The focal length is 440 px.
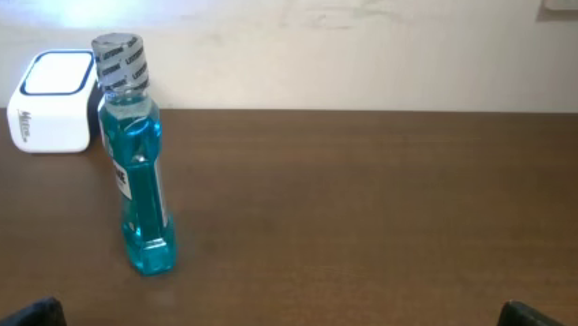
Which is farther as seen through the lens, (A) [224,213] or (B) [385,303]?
(A) [224,213]

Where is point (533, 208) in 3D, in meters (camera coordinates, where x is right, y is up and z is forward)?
(0.235, -0.043, 0.428)

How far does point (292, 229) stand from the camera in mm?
392

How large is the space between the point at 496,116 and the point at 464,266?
337 millimetres

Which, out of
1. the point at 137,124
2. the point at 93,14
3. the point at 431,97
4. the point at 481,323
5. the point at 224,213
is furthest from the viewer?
the point at 431,97

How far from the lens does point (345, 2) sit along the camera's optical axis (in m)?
0.559

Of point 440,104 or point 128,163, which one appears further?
point 440,104

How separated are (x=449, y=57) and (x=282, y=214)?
34.3cm

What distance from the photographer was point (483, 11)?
56.4cm

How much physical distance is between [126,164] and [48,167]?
0.820 ft

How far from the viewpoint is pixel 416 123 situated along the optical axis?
592 millimetres

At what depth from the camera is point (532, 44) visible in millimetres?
584

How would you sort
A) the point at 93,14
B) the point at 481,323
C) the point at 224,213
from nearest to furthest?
the point at 481,323
the point at 224,213
the point at 93,14

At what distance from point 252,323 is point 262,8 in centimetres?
40.3

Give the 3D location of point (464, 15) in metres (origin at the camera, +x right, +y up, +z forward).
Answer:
(0.223, 0.188, 0.566)

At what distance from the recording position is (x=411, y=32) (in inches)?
22.77

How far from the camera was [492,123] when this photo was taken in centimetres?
59.6

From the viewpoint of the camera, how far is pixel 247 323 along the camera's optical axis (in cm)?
30.2

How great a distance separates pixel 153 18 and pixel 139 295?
38.4 centimetres

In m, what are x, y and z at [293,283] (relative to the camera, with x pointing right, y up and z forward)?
(0.004, -0.091, 0.336)

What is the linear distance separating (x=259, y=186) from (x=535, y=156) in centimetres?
32.6

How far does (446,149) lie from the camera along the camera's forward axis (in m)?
0.530

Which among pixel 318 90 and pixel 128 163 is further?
pixel 318 90
